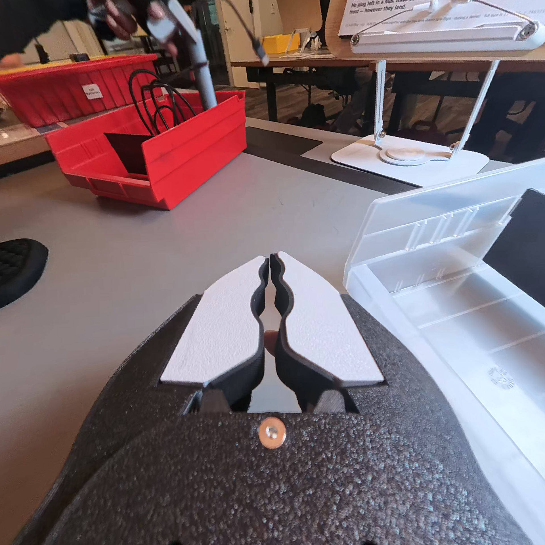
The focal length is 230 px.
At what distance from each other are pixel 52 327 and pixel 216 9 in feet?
21.278

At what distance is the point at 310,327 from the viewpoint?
0.080 m

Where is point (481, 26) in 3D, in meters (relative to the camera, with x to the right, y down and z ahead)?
(0.222, -0.261, 0.243)

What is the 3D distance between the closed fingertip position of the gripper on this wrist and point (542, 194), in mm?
211

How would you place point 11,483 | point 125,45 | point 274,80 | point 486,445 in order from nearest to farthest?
point 486,445 < point 11,483 < point 274,80 < point 125,45

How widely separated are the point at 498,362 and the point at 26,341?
0.416 m

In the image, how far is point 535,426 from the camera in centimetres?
14.6

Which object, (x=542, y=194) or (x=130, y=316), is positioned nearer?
(x=542, y=194)

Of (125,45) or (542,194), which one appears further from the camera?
(125,45)

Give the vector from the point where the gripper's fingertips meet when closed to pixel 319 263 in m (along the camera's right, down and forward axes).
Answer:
(0.054, -0.002, 0.118)

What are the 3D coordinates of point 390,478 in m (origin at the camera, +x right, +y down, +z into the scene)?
(0.022, 0.039, 0.043)

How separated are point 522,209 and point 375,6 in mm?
339

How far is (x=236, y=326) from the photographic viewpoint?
81 millimetres

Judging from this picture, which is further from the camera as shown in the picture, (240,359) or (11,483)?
(11,483)

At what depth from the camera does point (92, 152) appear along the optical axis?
1.351ft

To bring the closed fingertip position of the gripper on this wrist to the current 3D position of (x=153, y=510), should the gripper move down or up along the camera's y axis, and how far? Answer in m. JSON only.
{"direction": "down", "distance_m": 0.050}

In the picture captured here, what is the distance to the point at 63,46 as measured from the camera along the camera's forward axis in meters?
4.461

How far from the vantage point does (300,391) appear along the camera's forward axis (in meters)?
0.072

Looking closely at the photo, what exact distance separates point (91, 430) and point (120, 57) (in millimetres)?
1231

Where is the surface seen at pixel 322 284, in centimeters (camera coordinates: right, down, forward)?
(2.2, 0.5, 10.2)

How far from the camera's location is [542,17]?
0.733 feet

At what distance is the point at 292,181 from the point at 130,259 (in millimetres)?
281

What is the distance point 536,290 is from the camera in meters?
0.191

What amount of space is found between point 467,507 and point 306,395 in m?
0.040

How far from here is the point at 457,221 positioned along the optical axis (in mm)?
184

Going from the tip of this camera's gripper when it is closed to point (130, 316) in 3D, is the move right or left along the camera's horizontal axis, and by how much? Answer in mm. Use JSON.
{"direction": "left", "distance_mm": 146}

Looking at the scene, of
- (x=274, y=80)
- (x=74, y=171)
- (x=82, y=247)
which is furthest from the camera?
(x=274, y=80)
